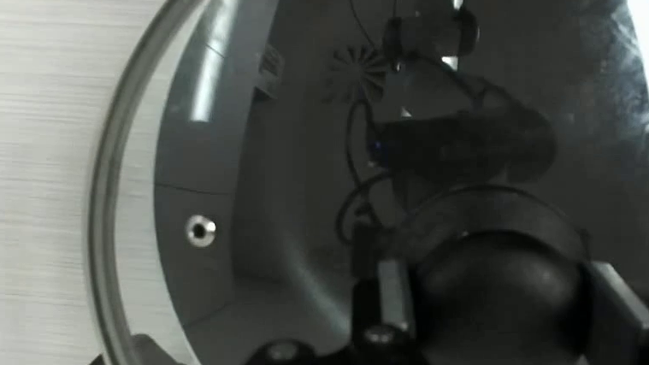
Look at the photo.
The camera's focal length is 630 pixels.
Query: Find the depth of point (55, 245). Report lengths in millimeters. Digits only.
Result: 345
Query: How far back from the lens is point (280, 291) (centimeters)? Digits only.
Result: 21.1
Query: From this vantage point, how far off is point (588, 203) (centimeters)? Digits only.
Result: 19.3
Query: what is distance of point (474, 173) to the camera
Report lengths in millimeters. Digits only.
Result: 197
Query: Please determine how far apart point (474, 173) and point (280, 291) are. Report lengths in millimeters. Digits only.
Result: 75
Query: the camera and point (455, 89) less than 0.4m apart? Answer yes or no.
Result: yes
